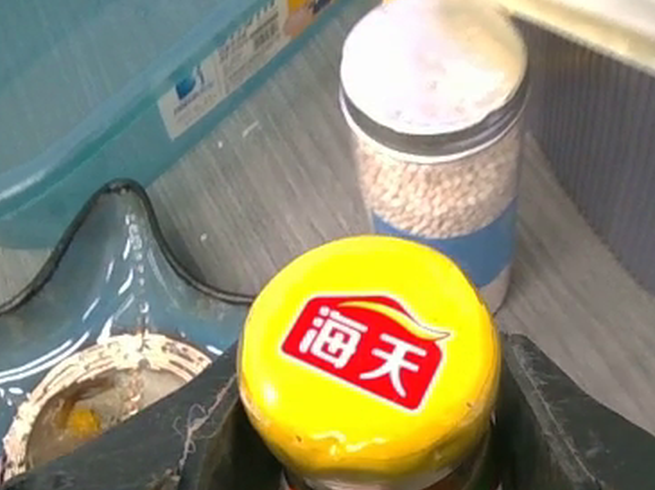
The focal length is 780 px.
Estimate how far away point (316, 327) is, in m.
0.10
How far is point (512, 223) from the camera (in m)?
0.29
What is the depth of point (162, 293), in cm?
34.8
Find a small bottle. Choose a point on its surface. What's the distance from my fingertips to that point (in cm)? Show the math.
Where the fingertips would meet: pixel (391, 345), depth ~ 14.9 cm
Small bottle: pixel (368, 343), depth ~ 9.9 cm
Ahead = object depth - fingertip depth = 9.9 - 14.9 = -5.0 cm
Right of the fingertips ~ -0.2 cm
Down from the fingertips ~ -0.6 cm
Straight-line distance = sqrt(ahead**2 + right**2 + down**2) = sqrt((-5.0)**2 + (-0.2)**2 + (-0.6)**2) = 5.0 cm
